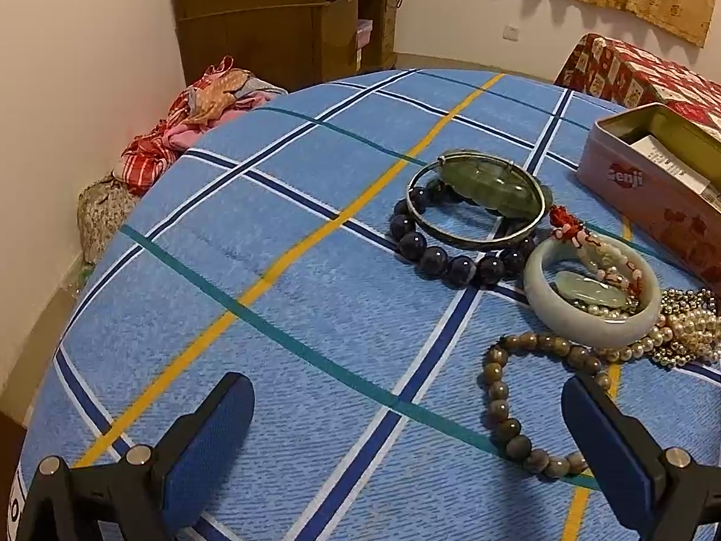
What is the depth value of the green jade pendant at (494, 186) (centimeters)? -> ~19.7 cm
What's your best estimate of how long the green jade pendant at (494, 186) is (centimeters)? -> ~6.4 cm
